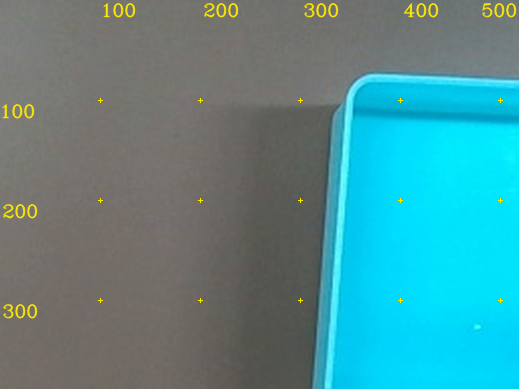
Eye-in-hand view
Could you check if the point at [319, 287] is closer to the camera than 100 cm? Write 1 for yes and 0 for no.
1
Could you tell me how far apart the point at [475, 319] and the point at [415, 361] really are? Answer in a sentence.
The point at [475, 319] and the point at [415, 361] are 5.1 cm apart.
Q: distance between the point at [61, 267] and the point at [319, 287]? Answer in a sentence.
The real-world distance between the point at [61, 267] and the point at [319, 287] is approximately 18.1 cm.
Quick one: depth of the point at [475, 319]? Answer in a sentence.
The range from the camera to the point at [475, 319] is 55.2 cm.
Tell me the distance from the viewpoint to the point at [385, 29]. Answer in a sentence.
In camera coordinates, the point at [385, 29] has a depth of 53.8 cm.
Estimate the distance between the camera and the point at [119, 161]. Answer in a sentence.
The point at [119, 161] sits 53.0 cm from the camera.
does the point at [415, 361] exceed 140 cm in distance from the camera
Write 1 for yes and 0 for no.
0
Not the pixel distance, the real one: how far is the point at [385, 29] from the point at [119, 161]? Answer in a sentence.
The distance of the point at [385, 29] from the point at [119, 161] is about 19.7 cm.
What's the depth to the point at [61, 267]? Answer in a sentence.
Seen from the camera, the point at [61, 267] lies at a depth of 53.0 cm.
